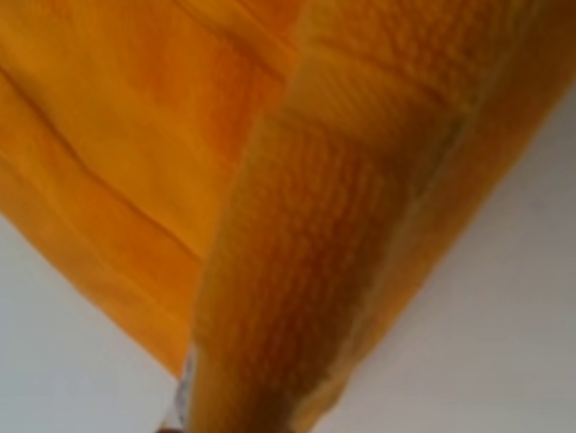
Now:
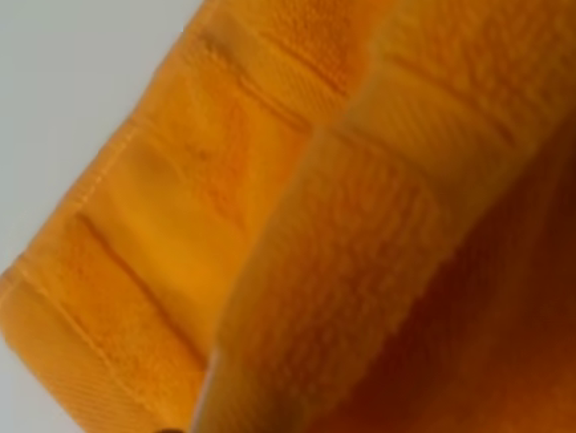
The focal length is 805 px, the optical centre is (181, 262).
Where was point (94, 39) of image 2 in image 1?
out of view
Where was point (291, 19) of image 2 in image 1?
out of view
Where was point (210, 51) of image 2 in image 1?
out of view
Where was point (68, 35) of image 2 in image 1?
out of view
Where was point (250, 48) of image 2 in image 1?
out of view
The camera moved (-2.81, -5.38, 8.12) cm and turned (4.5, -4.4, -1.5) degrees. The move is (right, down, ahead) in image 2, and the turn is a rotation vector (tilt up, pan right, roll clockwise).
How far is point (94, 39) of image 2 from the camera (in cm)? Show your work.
In image 1: out of view, so can't triangulate
Depth ≈ 20.5 cm
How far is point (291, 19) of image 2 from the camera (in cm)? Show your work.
In image 1: out of view, so can't triangulate
Depth ≈ 17.0 cm
